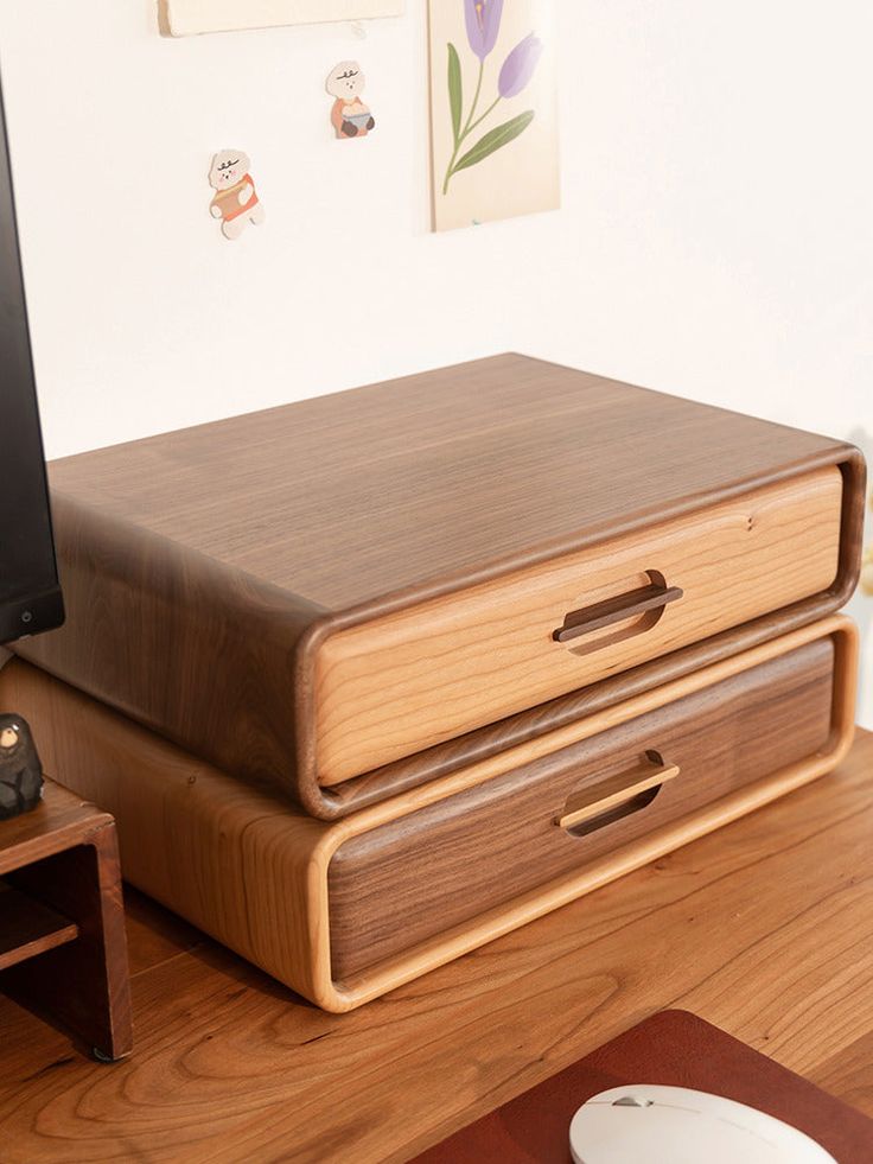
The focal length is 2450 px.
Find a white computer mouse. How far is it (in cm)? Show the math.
Position in the image: (683, 1131)
Edge pixels: (574, 1121), (833, 1157)
Apparent span = sqrt((833 - 574)^2 + (1157 - 1121)^2) = 261 px
Real span: about 9.9 cm
Depth = focal length * real span / apparent span = 2450 * 9.9 / 261 = 92.9 cm
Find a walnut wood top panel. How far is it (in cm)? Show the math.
Position in the image: (429, 474)
Edge pixels: (56, 491), (839, 444)
Apparent span = sqrt((839 - 56)^2 + (491 - 444)^2) = 784 px
Real span: about 37.1 cm
Depth = focal length * real span / apparent span = 2450 * 37.1 / 784 = 115.9 cm
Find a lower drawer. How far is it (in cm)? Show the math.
Position in the image: (571, 808)
Edge pixels: (332, 922), (830, 684)
Apparent span = sqrt((830 - 332)^2 + (922 - 684)^2) = 552 px
Real span: about 25.3 cm
Depth = focal length * real span / apparent span = 2450 * 25.3 / 552 = 112.3 cm
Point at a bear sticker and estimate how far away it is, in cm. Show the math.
Position in the image: (234, 192)
Edge pixels: (227, 150), (239, 236)
Apparent span = sqrt((239 - 227)^2 + (236 - 150)^2) = 87 px
Real span: about 4.4 cm
Depth = focal length * real span / apparent span = 2450 * 4.4 / 87 = 123.9 cm
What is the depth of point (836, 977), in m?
1.067
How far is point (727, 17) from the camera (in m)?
1.451
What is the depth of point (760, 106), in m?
1.495
